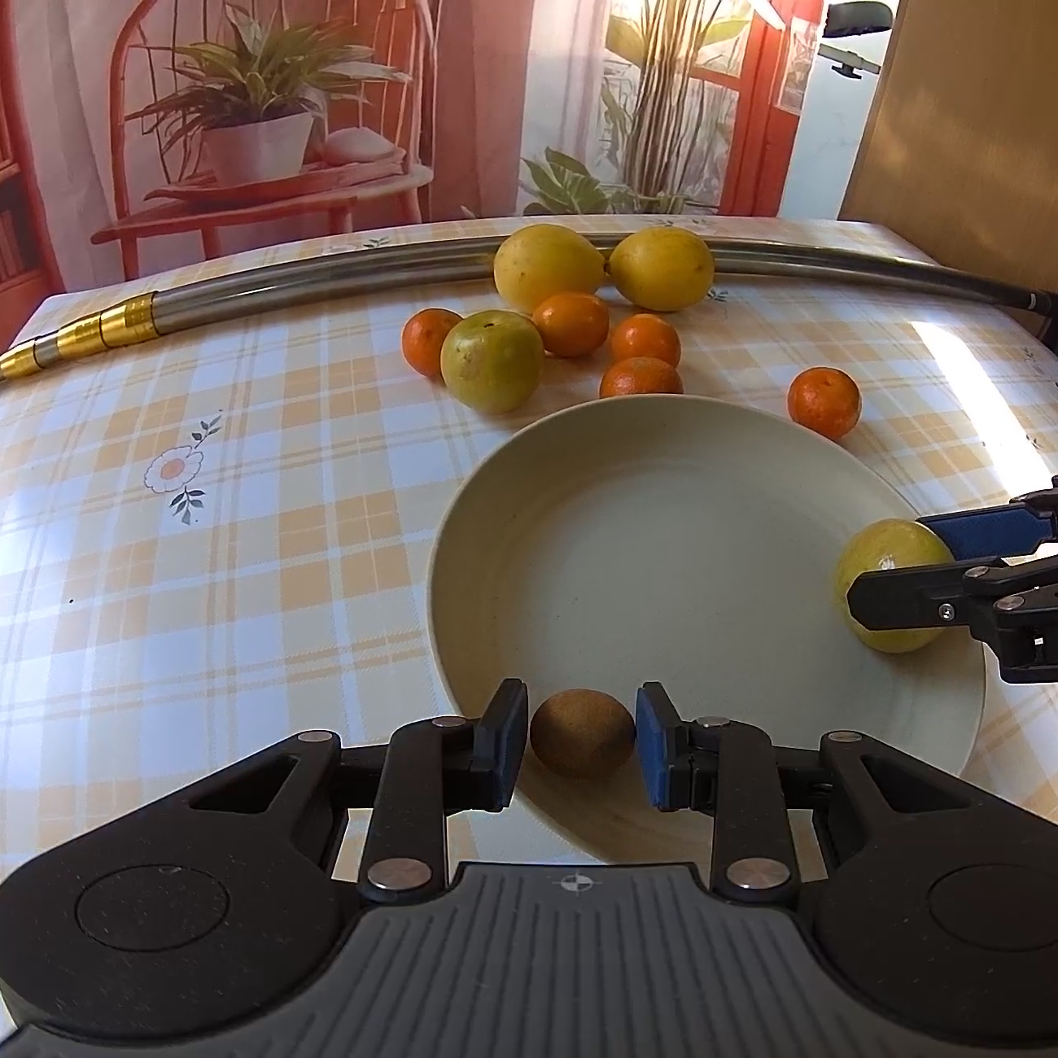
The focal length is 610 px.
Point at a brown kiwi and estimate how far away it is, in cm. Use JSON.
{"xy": [580, 730], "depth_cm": 13.7}
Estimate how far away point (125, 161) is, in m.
0.47
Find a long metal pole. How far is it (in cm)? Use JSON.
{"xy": [344, 281], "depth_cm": 32.6}
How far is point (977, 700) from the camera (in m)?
0.17
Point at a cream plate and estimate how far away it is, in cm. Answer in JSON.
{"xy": [671, 521], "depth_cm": 23.6}
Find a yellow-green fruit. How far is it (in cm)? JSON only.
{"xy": [888, 545], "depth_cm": 19.1}
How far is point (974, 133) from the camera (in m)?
0.47
